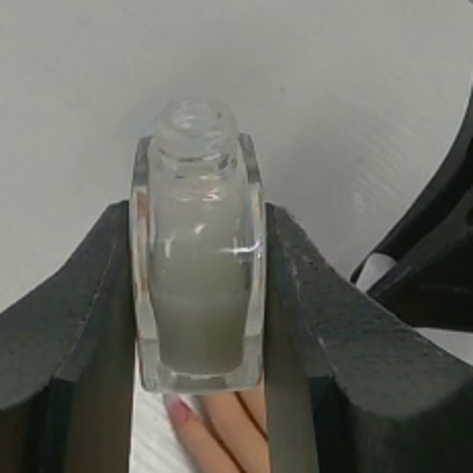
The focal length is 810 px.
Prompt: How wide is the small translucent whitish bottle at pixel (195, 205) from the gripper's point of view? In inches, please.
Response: 0.8 in

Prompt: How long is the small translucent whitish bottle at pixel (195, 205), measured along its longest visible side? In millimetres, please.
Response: 47 mm

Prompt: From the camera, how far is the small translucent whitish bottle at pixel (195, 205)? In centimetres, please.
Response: 12.1 cm

